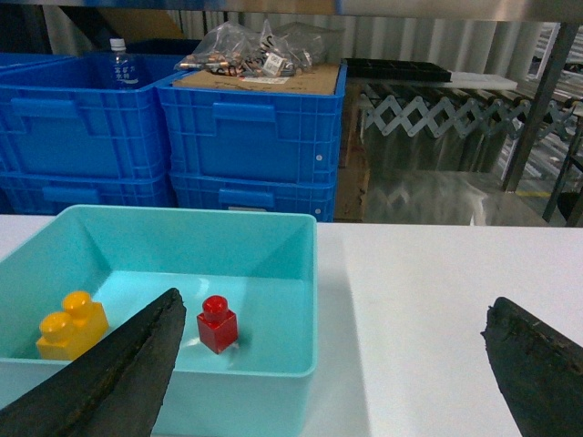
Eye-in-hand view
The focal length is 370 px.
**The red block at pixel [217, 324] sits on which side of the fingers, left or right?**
left

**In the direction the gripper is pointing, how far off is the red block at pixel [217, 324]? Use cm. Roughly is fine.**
20 cm

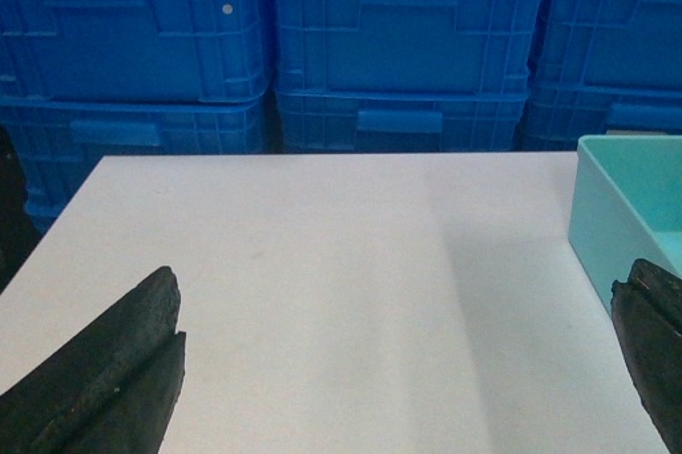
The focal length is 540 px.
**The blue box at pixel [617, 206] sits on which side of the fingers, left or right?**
right

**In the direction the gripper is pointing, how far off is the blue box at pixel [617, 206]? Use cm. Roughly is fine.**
24 cm

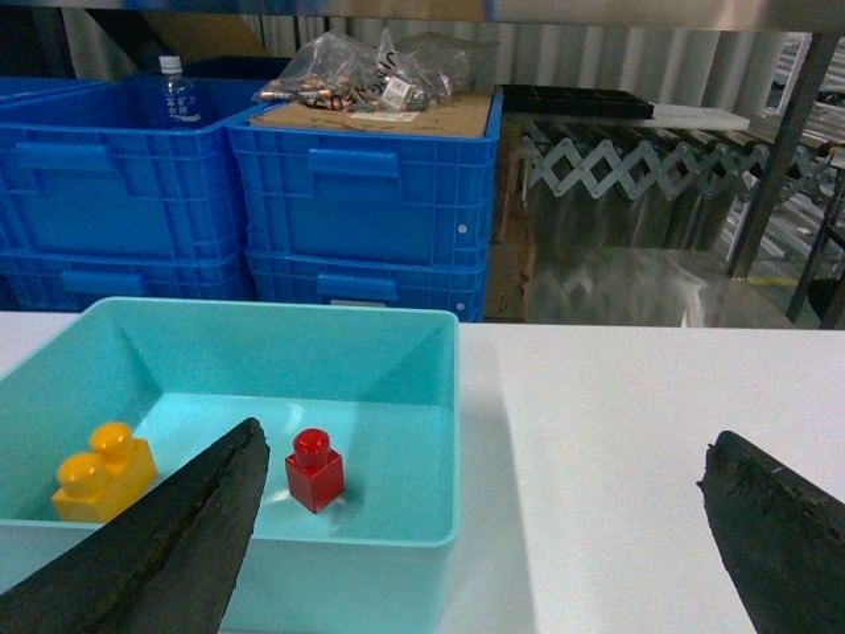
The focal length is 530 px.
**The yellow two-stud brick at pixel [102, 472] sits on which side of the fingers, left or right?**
left

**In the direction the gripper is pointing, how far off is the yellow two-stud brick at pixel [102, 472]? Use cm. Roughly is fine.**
18 cm

